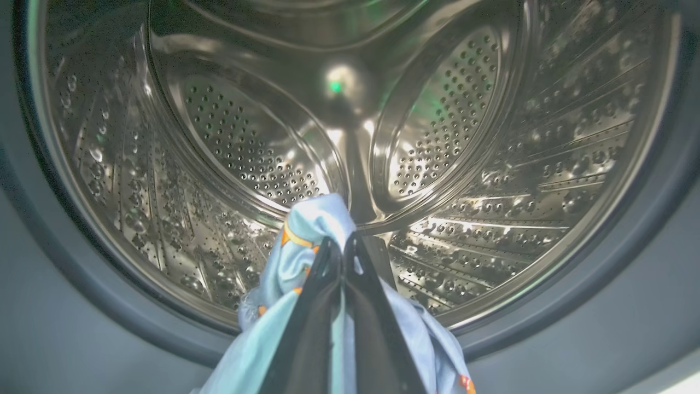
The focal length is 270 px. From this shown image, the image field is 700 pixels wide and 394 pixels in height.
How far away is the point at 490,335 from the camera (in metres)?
0.195

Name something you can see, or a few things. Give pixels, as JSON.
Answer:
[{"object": "grey gasket", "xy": [82, 285]}, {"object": "steel drum", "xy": [492, 164]}]

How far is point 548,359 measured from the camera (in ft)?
0.531
